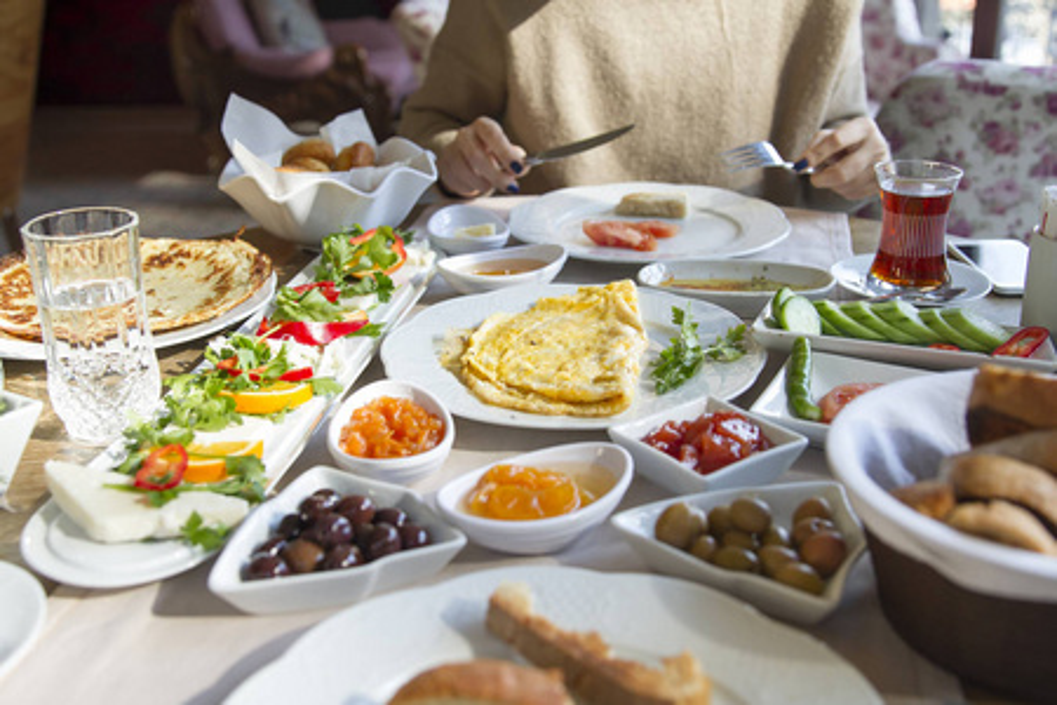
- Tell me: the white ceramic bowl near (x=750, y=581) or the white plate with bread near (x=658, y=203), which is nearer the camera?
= white ceramic bowl
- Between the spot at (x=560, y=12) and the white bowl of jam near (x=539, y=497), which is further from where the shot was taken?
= spot at (x=560, y=12)
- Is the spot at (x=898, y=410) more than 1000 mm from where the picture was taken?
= No.
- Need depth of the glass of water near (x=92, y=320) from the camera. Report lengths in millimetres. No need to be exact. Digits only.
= 891
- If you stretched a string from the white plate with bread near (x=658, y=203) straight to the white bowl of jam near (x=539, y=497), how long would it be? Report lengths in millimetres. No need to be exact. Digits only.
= 574
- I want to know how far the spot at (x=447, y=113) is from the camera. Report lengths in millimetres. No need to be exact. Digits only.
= 1585
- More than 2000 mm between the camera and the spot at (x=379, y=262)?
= No.
